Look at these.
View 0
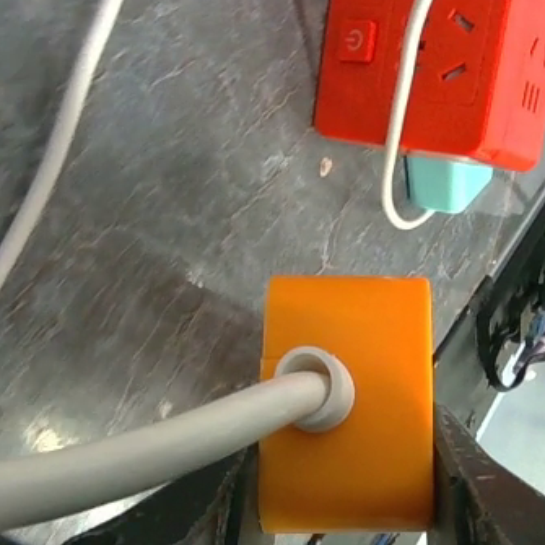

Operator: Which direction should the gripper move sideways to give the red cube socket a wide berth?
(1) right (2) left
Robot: (2) left
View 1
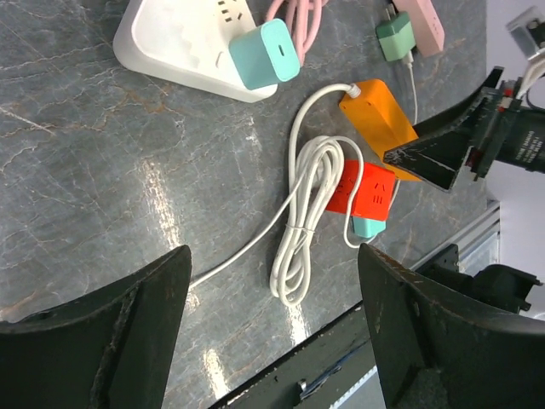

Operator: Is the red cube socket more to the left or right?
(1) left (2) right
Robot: (2) right
